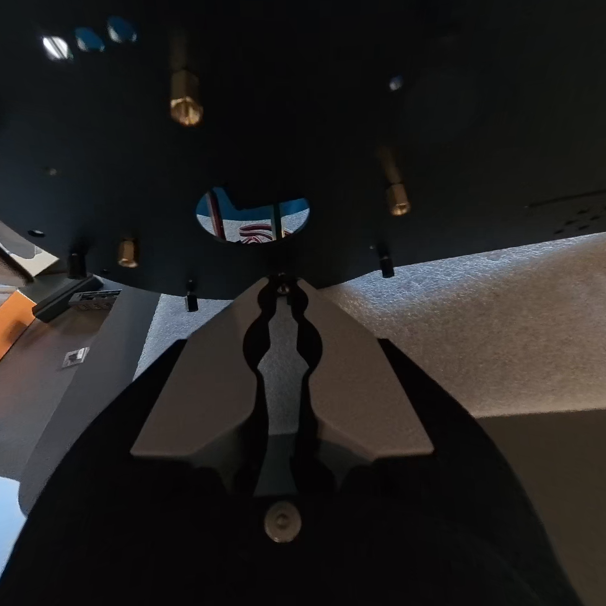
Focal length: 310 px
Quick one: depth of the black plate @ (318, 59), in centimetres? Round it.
6 centimetres
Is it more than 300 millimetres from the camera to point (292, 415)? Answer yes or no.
no
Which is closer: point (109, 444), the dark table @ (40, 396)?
point (109, 444)
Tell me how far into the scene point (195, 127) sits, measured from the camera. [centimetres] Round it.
7 centimetres
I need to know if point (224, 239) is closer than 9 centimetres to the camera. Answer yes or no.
no
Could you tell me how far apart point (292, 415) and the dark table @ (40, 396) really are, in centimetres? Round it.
79 centimetres
